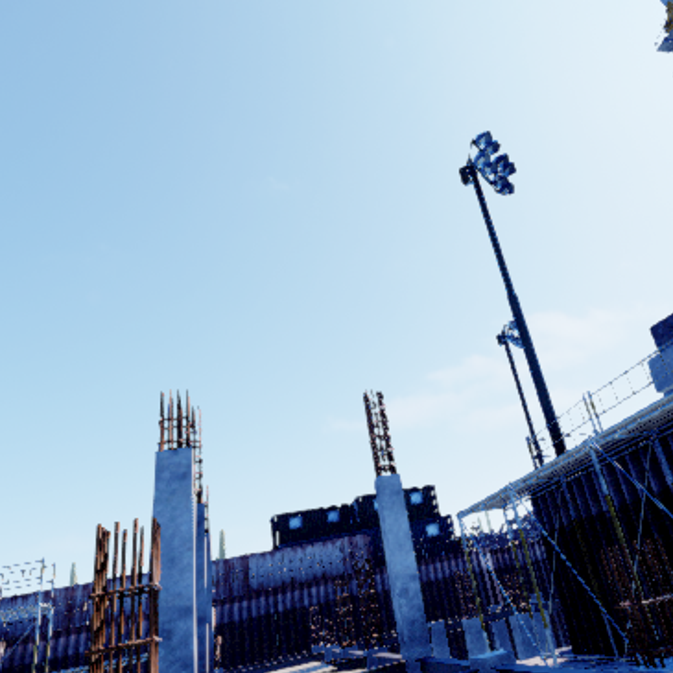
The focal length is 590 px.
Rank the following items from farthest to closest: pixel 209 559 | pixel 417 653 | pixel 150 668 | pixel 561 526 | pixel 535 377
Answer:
pixel 209 559 → pixel 535 377 → pixel 561 526 → pixel 417 653 → pixel 150 668

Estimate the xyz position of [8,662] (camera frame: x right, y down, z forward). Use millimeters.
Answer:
(-16567, 16430, 35214)

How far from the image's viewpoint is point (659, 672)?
18.8ft

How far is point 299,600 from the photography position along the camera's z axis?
37915mm

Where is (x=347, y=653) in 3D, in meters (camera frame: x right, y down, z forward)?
(0.67, 11.49, 23.66)

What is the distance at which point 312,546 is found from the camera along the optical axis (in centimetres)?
4150

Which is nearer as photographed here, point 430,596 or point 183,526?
point 183,526

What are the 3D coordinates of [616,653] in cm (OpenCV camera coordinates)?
(637, 696, 1355)

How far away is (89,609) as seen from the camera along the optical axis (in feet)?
127

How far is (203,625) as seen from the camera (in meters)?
14.5

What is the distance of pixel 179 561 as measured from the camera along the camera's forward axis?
33.6 ft

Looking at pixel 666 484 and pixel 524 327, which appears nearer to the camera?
pixel 666 484

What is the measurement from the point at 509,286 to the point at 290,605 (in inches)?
1057

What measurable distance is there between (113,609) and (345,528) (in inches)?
1709

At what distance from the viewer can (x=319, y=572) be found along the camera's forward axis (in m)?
40.9

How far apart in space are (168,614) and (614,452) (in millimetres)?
9240

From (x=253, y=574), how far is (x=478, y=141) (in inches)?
1170

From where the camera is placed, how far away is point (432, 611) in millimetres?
38482

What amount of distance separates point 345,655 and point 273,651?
48.4ft

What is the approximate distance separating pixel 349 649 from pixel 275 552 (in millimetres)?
18012

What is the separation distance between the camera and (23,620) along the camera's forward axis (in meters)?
38.2

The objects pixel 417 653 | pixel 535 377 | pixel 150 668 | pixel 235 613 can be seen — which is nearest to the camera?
pixel 150 668

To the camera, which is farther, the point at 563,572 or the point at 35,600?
the point at 35,600
